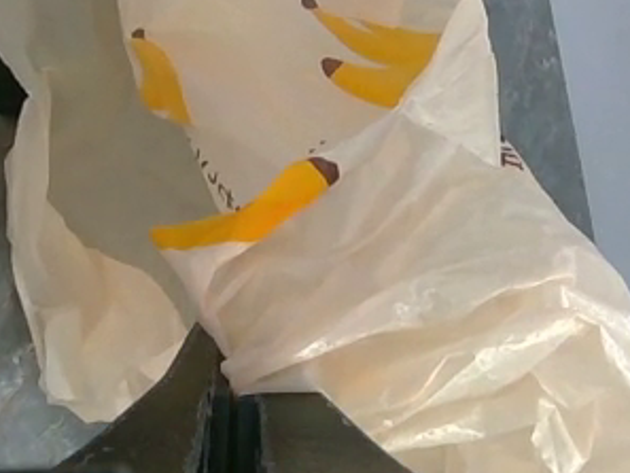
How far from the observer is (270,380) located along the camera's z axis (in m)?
0.110

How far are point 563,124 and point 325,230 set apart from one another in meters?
0.553

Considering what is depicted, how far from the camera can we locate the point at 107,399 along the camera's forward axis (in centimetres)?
29.7

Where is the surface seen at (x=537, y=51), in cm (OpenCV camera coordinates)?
(15.8, -13.2, 60.5)

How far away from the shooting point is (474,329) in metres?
0.127

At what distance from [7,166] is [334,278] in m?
0.196

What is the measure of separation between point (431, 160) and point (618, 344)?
0.146ft

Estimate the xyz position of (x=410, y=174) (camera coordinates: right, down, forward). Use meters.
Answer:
(0.014, -0.009, 0.126)

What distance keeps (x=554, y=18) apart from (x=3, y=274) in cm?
50.4

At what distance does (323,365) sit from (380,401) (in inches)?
0.44

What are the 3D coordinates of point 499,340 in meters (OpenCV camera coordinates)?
(0.028, 0.016, 0.129)

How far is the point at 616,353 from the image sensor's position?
0.457 feet

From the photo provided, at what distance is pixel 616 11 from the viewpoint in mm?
633

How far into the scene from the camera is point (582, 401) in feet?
0.454

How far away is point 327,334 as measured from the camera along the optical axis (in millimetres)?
117

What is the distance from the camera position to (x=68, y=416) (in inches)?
12.08

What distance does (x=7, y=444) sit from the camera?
0.288 metres
